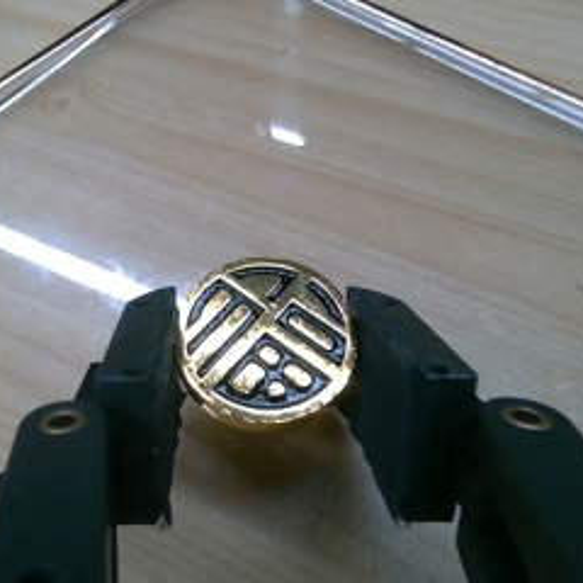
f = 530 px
**Question:** distance from camera to the round gold-and-black token near (x=265, y=338) (cm)?
**Answer:** 8.7 cm.

**Question:** How wide does the round gold-and-black token near (x=265, y=338) measure (cm)?
**Answer:** 2.8 cm.

